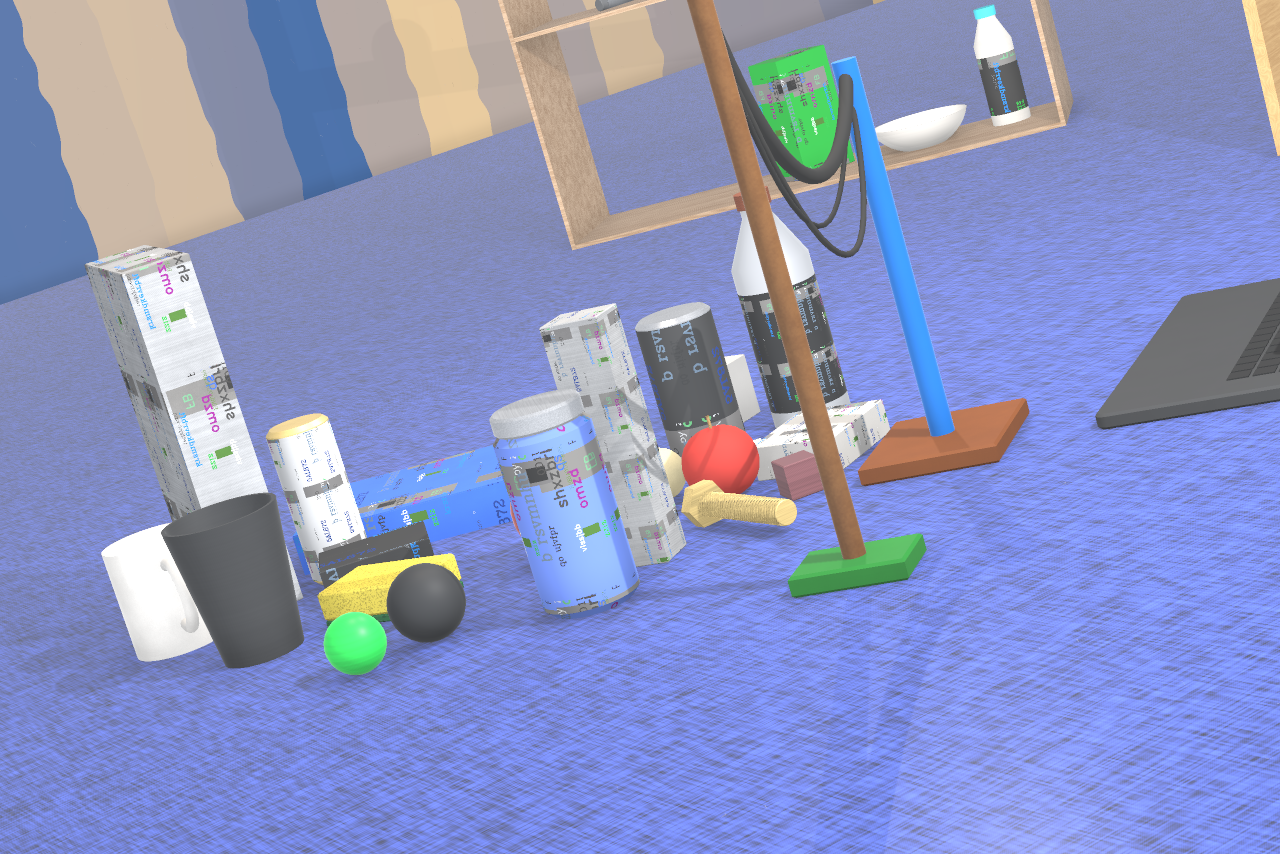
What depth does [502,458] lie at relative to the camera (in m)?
1.660

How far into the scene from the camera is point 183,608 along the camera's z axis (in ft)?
6.088

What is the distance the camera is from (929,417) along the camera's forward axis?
1.814m

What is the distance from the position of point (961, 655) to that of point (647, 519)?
405 mm

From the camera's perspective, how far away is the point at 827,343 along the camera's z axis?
2.023m

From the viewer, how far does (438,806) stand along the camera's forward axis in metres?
1.392

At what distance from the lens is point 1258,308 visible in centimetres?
192.6

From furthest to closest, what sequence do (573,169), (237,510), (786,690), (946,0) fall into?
1. (946,0)
2. (573,169)
3. (237,510)
4. (786,690)

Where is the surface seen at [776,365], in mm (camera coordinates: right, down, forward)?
(115, -52, 2017)

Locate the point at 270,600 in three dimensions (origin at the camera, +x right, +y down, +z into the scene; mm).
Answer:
(-275, 129, 1790)

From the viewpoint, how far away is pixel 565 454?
5.400 feet

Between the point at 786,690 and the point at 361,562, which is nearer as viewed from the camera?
the point at 786,690

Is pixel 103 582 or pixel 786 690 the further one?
pixel 103 582

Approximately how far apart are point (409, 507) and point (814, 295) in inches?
15.06

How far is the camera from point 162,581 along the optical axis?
1878 mm

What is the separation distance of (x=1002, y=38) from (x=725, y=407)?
150.9 cm

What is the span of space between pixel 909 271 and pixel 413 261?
2151 mm

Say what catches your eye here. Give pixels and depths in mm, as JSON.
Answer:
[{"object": "cup", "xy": [239, 577], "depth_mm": 1775}, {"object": "jar", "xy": [564, 504], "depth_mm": 1651}]
